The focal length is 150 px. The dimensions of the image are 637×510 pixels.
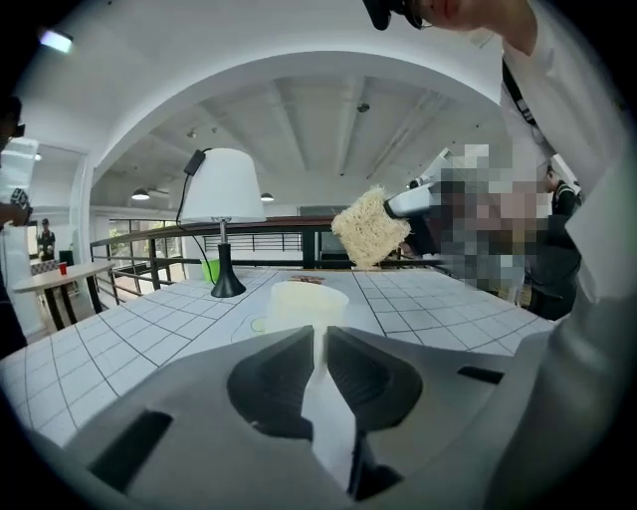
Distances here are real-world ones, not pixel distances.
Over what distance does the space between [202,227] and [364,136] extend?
14.881 ft

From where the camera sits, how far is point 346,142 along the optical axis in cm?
367.3

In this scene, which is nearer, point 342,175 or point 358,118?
point 358,118

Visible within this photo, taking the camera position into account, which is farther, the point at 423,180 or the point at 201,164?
the point at 201,164

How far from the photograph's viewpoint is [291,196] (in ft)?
20.16

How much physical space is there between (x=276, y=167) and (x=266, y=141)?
173.7 cm

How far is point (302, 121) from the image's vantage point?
3.03 m

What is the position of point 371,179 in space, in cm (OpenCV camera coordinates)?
(234.2, -335.6, 623.1)

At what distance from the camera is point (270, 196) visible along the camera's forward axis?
5.26m

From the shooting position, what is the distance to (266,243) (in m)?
6.67

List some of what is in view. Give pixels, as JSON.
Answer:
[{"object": "cup", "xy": [308, 303]}]

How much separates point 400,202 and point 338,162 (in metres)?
5.83

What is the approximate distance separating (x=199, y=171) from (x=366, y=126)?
14.138 feet

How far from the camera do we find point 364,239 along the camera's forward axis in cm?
16.4

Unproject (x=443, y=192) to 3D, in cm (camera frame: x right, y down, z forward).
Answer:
(16.7, -8.3, 16.2)

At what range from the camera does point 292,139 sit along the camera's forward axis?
3.70m

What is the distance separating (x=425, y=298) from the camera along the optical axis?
1.133 feet

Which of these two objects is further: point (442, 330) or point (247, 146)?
point (247, 146)
